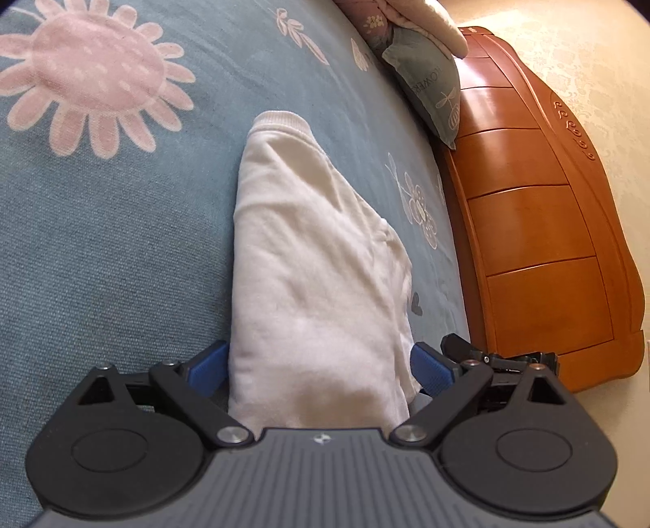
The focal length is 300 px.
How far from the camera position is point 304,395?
14.1 cm

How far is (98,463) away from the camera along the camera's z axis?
0.040 m

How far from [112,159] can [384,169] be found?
15.63 inches

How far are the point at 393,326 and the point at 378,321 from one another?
2.8 centimetres

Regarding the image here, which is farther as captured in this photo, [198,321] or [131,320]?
[198,321]

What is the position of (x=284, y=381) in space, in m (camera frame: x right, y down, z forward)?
(-0.017, 0.050, 0.132)

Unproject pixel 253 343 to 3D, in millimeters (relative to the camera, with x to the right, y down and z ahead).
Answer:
(-31, 32, 131)

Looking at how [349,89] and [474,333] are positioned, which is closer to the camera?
[349,89]

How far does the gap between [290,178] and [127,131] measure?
98 millimetres

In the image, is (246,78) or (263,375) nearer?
(263,375)

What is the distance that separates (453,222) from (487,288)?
232mm

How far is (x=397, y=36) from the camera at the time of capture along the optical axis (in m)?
0.678

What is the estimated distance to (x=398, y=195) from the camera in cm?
46.5

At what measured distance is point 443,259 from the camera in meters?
0.622

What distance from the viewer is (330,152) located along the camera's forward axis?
11.71 inches

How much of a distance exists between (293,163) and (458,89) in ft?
3.245

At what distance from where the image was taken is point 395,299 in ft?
0.881

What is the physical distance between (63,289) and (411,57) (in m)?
0.911

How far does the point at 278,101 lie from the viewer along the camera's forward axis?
240mm

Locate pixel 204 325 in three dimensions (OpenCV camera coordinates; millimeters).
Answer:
(-57, 26, 138)

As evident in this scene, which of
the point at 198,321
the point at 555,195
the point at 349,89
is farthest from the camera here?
the point at 555,195

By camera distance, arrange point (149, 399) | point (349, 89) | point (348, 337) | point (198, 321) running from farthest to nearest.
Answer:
point (349, 89)
point (348, 337)
point (198, 321)
point (149, 399)

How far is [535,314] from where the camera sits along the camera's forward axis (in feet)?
2.198
